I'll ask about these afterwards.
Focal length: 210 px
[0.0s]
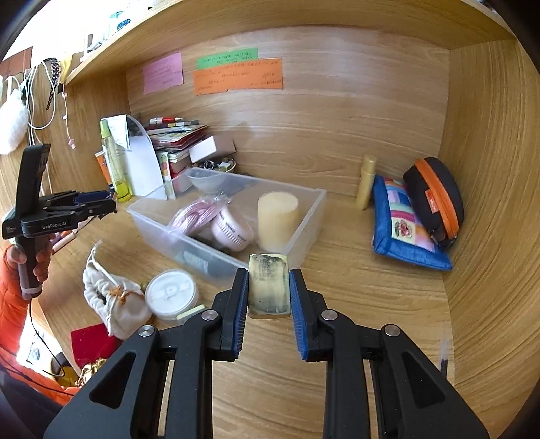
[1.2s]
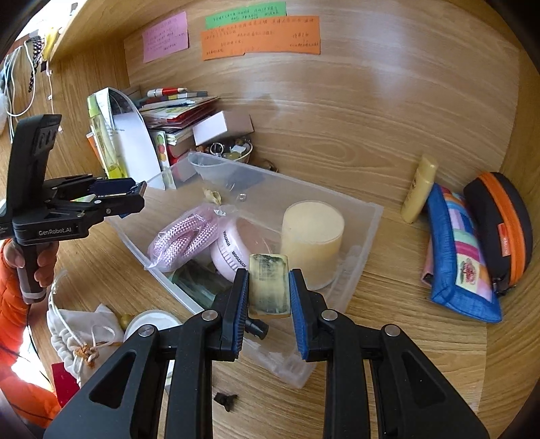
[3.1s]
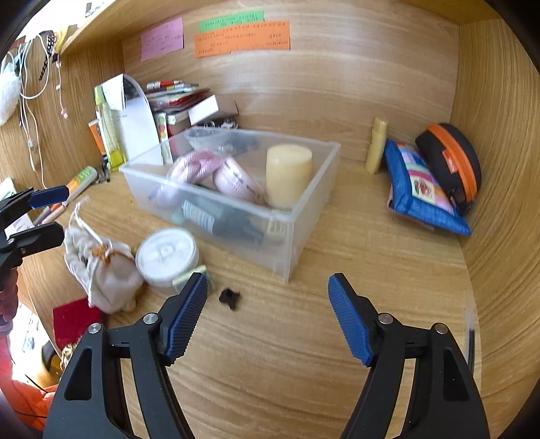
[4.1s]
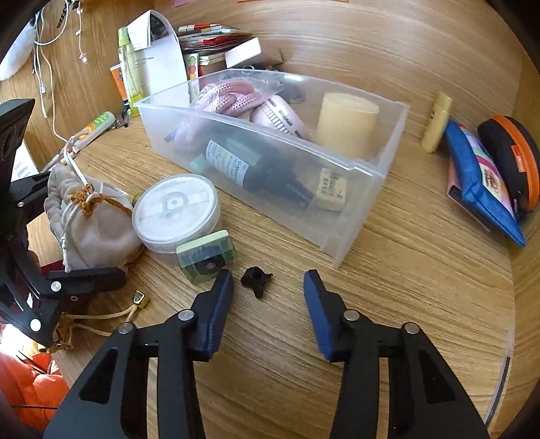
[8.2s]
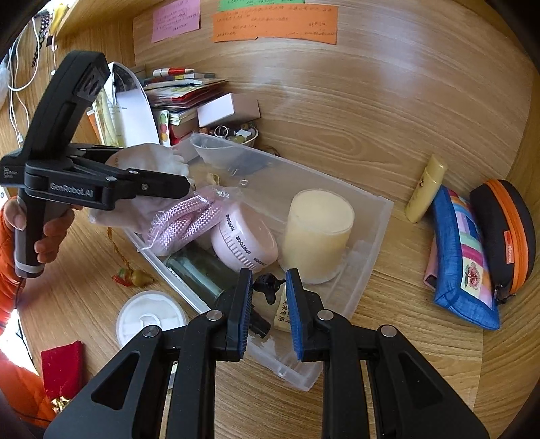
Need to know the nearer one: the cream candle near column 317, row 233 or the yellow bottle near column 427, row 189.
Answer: The cream candle is nearer the lens.
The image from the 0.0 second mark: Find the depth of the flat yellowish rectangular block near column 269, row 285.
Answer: I'd say 116 mm.
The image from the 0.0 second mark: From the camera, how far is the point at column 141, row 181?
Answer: About 432 mm from the camera.
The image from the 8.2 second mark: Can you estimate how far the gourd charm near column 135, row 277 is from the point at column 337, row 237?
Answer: Around 189 mm, point to point.
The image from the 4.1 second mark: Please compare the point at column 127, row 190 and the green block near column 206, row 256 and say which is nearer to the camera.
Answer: Pretty sure it's the green block near column 206, row 256.
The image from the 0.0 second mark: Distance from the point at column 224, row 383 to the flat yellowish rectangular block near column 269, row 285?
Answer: They're about 130 mm apart.
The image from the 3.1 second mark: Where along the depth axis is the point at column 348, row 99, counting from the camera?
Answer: The point at column 348, row 99 sits about 307 mm away.
